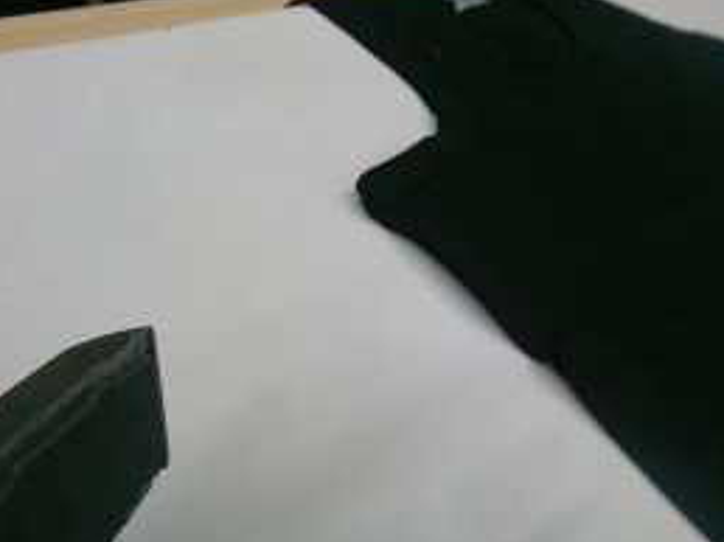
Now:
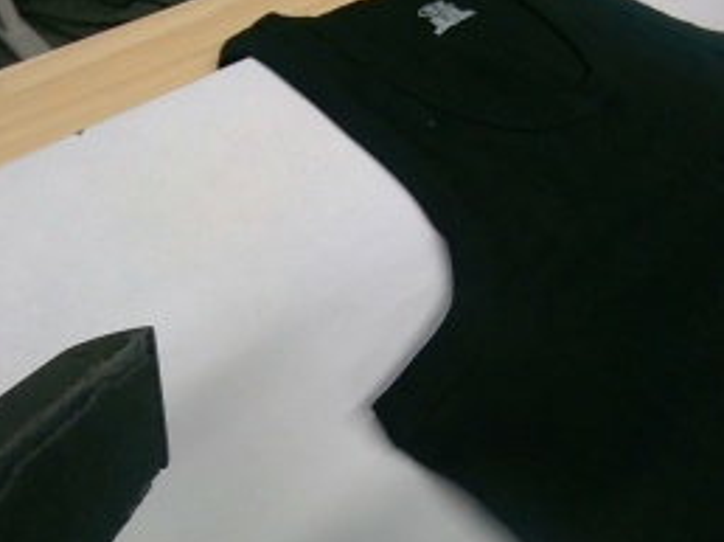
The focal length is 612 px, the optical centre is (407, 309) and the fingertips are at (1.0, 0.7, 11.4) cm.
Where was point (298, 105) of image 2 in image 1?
[339, 34]
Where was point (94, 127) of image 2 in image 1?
[179, 26]
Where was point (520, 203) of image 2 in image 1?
[502, 103]
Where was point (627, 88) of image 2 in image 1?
[604, 54]
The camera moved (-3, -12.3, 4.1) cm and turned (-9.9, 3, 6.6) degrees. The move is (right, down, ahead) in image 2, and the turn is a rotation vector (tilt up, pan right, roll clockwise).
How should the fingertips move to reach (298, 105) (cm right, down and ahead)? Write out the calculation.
Match in image 1: (339, 34)
Lens distortion: small
Without the rotation = (339, 34) rotated by (9.9, -3, -6.6) degrees = (257, -95)
Parallax in y = -95 - 105 = -200 px
Pixels from centre = -95 - 309 = -404 px
Depth = (focal length · move down - pixels from centre · move ahead) / parallax = (612 · (-12.3) - (-404) · 4.1) / (-200) = (-7527.6 - (-1656.4)) / (-200) = -5871.2 / (-200) = 29.4 cm
Right of the camera = (x - centre x) · depth / focal length = (298 - 407) · 29.4 / 612 = -5.2 cm
Down from the camera = (y - centre y) · depth / focal length = (105 - 309) · 29.4 / 612 = -9.8 cm
Offset = (right, down, depth) - fingertips = (-5.2, -9.8, 29.4) - (1.0, 0.7, 11.4) = (-6.2, -10.5, 18.0) cm
Between the fingers? no
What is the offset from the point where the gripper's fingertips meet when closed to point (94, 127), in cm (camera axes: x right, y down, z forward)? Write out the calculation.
Match in image 1: (179, 26)
Lens distortion: small
Without the rotation = (179, 26) rotated by (9.9, -3, -6.6) degrees = (74, -89)
Parallax in y = -89 - 127 = -216 px
Pixels from centre = -89 - 309 = -398 px
Depth = (focal length · move down - pixels from centre · move ahead) / parallax = (612 · (-12.3) - (-398) · 4.1) / (-216) = (-7527.6 - (-1631.8)) / (-216) = -5895.8 / (-216) = 27.3 cm
Right of the camera ≈ -14.1 cm
Down from the camera ≈ -8.2 cm
Offset = (right, down, depth) - fingertips = (-14.1, -8.2, 27.3) - (1.0, 0.7, 11.4) = (-15.1, -8.9, 15.9) cm
Between the fingers? no
